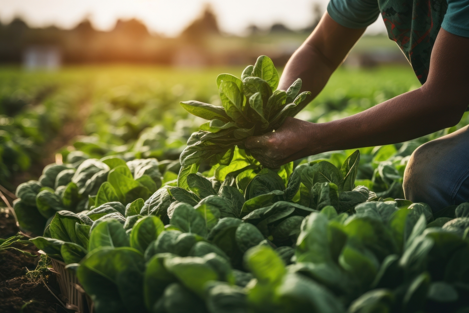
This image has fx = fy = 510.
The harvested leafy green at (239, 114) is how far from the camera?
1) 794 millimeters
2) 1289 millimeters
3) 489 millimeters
1)
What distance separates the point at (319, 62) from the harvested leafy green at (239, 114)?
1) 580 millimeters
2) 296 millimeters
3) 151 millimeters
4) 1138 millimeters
2)
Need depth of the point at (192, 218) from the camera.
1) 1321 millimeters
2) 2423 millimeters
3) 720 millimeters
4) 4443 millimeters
3)
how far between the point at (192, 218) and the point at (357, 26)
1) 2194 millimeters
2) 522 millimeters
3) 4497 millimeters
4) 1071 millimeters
2)
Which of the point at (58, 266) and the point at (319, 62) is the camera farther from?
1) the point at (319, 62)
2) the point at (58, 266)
1)
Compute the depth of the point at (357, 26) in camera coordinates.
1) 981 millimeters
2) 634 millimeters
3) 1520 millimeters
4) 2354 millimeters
1)
